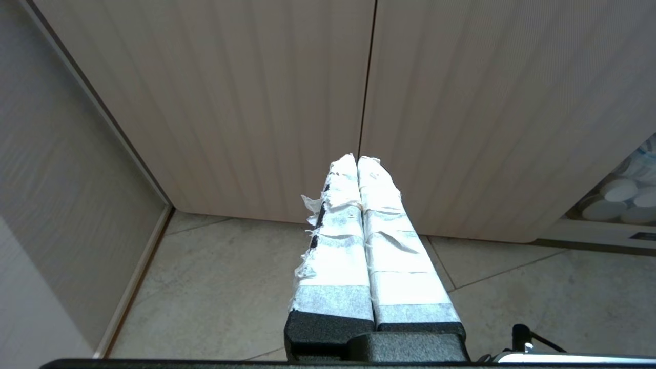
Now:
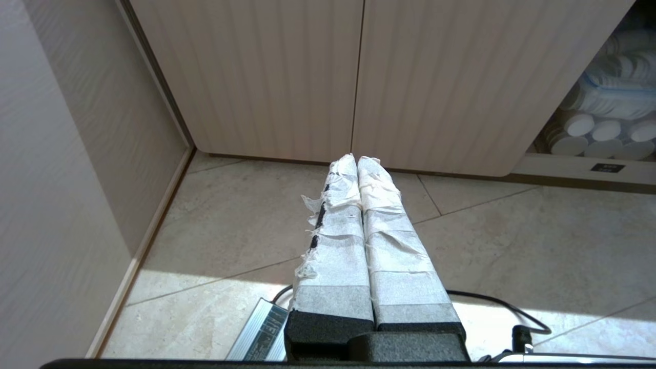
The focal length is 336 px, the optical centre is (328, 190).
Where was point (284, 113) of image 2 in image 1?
[273, 179]
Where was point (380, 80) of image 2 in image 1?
[387, 151]
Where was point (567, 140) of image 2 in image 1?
[601, 203]
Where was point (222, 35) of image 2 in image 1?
[194, 102]
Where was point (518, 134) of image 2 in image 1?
[549, 205]
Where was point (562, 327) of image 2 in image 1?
out of view
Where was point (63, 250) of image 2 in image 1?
out of view
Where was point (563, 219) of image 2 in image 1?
[597, 293]
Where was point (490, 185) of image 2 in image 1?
[510, 249]
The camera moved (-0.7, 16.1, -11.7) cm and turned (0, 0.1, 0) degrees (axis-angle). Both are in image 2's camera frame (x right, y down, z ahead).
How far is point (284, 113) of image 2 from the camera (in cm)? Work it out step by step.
Match in image 1: (273, 179)
Lens distortion: small
With the camera's turn undone = (273, 179) rotated by (0, -0.1, 0) degrees = (272, 179)
Parallax in y = 179 - 113 = 66 px
Pixels from centre = 179 - 190 = -11 px
Depth = (focal length * move down - pixels from centre * move ahead) / parallax = (336 * 16.1 - (-11) * (-11.7)) / 66 = (5409.6 - 128.7) / 66 = 5280.9 / 66 = 80.0 cm
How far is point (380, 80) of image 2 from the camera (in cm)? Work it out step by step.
Match in image 1: (387, 151)
Lens distortion: small
With the camera's turn undone = (387, 151) rotated by (0, -0.1, 0) degrees = (386, 151)
Parallax in y = 151 - 80 = 71 px
Pixels from centre = 151 - 190 = -39 px
Depth = (focal length * move down - pixels from centre * move ahead) / parallax = (336 * 16.1 - (-39) * (-11.7)) / 71 = (5409.6 - 456.3) / 71 = 4953.3 / 71 = 69.8 cm
